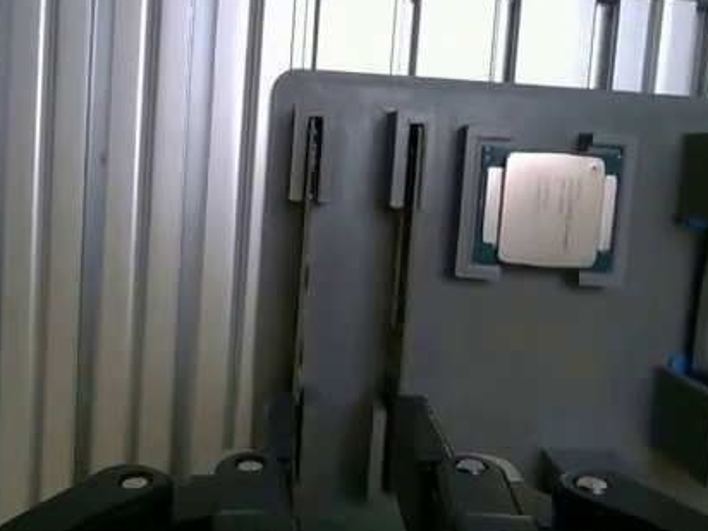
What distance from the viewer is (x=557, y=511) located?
0.107m

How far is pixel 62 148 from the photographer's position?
0.843ft

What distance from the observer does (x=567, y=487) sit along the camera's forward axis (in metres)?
0.107

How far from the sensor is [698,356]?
27.7 centimetres

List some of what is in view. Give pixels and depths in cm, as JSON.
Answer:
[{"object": "ribbed aluminium table", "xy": [48, 231], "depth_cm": 26.1}, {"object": "CPU chip", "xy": [549, 208], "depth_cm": 25.7}, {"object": "grey holder plate", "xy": [514, 368], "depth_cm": 27.9}]

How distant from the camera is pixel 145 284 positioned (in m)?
0.268

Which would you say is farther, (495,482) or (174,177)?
(174,177)

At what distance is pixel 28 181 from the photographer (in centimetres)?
25.7

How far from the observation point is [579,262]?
0.262m

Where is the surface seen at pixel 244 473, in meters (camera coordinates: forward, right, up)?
(0.106, -0.017, -0.032)

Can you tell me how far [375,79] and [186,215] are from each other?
3.62 inches

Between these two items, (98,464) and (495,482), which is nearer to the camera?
(495,482)

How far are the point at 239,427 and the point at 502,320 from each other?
0.373ft

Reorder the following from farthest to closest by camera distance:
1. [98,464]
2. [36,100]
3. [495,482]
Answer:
[98,464] → [36,100] → [495,482]

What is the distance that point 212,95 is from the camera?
0.858 ft

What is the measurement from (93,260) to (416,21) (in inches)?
6.34

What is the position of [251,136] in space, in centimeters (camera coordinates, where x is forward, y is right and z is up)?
(26.4, -4.1, 5.1)

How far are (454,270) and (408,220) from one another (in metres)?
0.027
